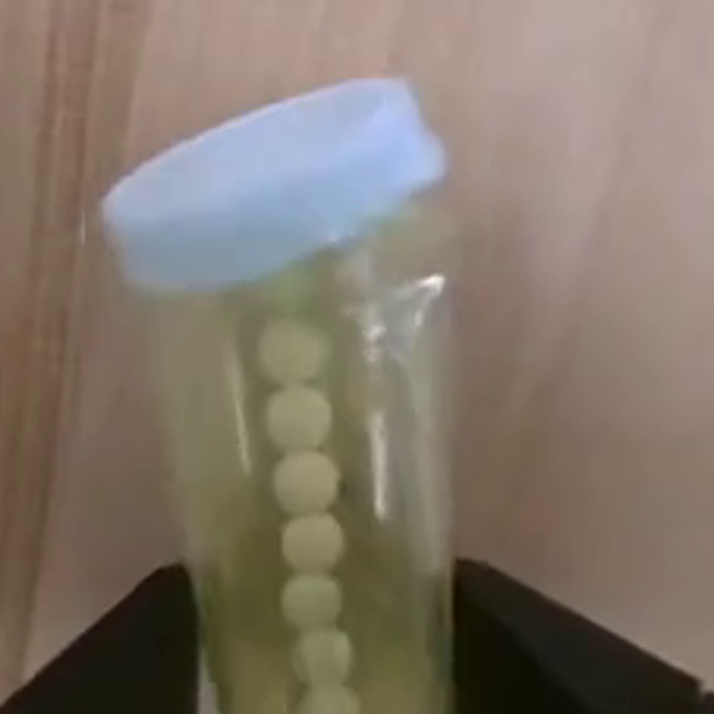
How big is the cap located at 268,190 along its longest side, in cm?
~2.9 centimetres
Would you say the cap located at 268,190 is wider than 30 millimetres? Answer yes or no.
no
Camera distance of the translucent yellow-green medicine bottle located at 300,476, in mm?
~95 millimetres
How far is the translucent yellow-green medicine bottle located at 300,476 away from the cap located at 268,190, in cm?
~2.6 centimetres
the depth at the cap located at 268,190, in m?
~0.087 metres
